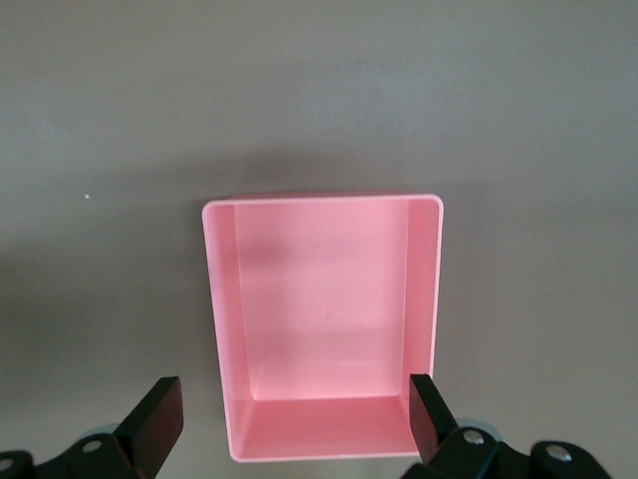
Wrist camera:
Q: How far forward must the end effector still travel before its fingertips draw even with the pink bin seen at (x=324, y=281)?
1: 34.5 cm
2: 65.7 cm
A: 1
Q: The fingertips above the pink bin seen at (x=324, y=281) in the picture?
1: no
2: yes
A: 1
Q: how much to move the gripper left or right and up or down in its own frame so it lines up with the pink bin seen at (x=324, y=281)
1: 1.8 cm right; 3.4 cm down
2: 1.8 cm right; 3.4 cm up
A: 1
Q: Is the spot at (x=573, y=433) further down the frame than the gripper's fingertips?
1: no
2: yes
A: 2
